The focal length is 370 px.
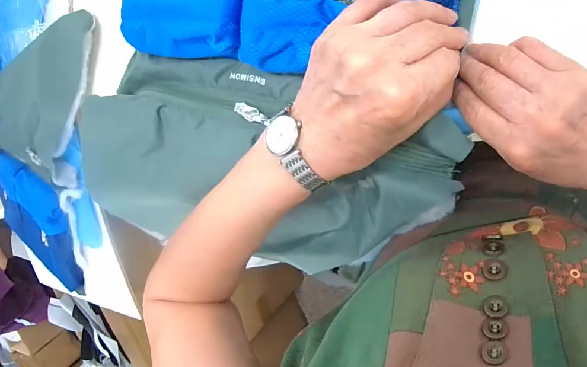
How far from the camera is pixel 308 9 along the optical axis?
0.735 feet

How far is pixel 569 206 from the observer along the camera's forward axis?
0.31 metres

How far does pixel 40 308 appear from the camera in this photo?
2.984 feet

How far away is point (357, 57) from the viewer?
6.50 inches

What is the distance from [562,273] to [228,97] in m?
0.28

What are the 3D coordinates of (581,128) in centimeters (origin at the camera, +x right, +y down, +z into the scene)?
(15.6, -3.1, 15.4)

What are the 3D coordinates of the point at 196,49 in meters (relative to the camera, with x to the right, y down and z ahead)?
(-0.081, -0.105, 0.273)

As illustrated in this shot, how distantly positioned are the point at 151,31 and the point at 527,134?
29.5cm

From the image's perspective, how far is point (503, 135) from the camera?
17.6cm

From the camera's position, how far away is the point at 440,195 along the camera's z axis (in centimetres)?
24.8

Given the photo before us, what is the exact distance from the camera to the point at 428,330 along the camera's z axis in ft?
0.60

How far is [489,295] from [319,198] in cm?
16.4

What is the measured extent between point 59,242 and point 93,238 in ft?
0.26

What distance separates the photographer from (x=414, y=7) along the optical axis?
17.0 cm

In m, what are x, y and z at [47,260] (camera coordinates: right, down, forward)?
(-0.421, 0.124, 0.503)

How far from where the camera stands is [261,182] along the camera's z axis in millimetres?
223
